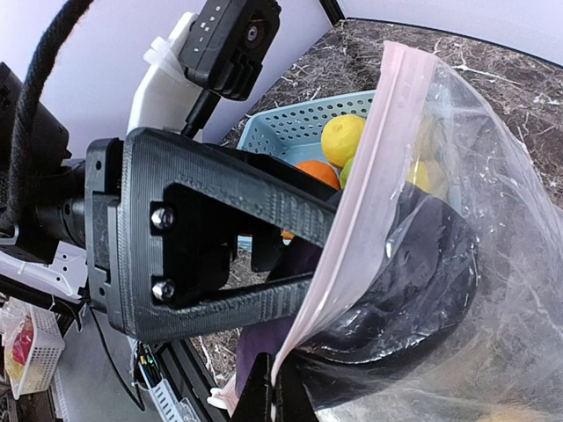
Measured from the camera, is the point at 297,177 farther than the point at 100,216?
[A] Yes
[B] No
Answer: A
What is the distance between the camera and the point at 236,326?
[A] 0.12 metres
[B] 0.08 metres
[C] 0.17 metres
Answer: B
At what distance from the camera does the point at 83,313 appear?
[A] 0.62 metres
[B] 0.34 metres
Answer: A
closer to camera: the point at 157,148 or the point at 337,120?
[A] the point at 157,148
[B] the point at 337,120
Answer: A
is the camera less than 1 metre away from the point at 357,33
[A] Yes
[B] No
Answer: A
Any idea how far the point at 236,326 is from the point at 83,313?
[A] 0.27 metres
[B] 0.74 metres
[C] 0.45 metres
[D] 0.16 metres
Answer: B
